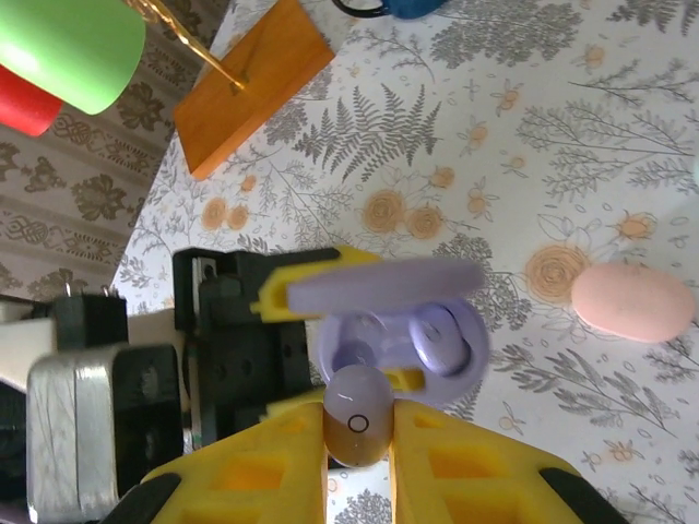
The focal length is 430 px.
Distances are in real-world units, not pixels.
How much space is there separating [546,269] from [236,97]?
1.259ft

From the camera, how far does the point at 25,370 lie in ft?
0.395

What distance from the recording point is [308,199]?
41.5 cm

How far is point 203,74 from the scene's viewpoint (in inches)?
22.25

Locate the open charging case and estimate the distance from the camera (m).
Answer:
[384,337], 0.146 m

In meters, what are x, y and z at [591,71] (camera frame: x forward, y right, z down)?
(0.306, 0.173, -0.138)

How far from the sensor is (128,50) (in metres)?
0.290

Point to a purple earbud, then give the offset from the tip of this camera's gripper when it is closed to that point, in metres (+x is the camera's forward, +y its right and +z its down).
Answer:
(356,408), offset (-0.008, 0.000, -0.006)

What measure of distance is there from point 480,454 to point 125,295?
556 millimetres

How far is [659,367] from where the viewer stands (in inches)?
9.60

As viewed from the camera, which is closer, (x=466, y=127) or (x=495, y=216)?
(x=495, y=216)

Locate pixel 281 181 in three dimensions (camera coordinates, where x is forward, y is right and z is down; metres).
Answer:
(0.441, -0.074, -0.082)

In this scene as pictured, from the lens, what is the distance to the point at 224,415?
166mm

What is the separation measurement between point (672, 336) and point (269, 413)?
0.702 ft

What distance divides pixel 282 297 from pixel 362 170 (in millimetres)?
249

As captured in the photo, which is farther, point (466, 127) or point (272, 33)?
point (272, 33)

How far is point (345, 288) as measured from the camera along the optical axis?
114 mm

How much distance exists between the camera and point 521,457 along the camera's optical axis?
0.216 ft

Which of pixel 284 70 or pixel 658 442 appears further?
pixel 284 70
